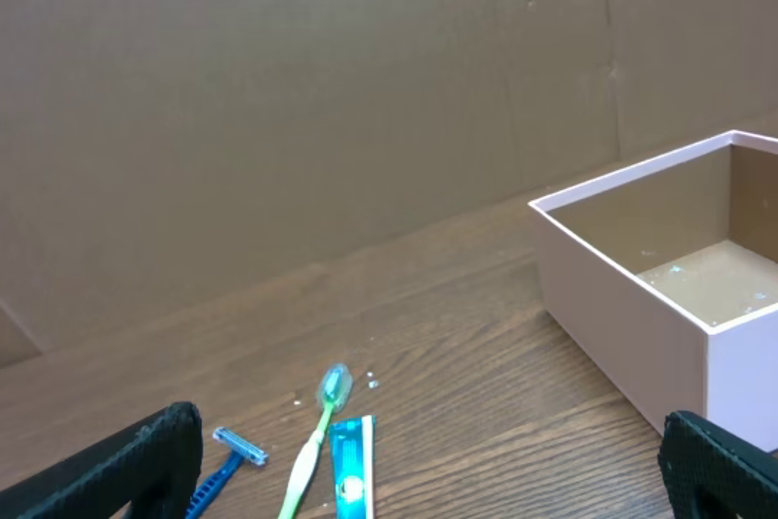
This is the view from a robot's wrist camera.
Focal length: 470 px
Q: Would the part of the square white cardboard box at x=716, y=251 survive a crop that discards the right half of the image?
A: no
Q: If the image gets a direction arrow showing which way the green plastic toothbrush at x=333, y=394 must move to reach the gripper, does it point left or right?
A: right
